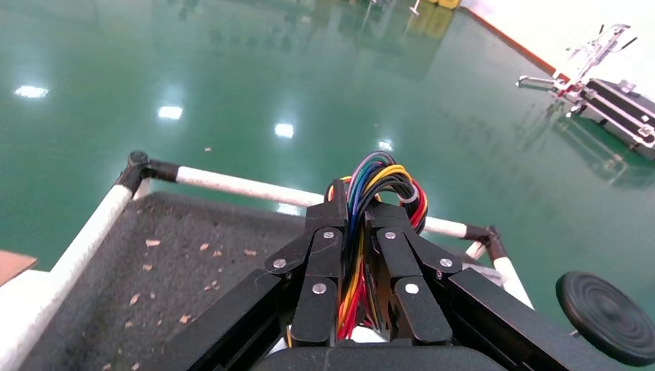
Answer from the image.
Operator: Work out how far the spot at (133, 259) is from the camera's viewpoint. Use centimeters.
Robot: 48.0
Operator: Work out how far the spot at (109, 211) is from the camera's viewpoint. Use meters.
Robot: 0.454
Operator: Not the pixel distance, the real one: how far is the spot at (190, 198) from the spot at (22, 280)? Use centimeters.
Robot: 24.2
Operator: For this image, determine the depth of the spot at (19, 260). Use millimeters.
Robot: 425
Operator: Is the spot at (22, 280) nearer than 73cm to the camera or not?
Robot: Yes
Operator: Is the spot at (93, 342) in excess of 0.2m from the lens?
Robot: Yes
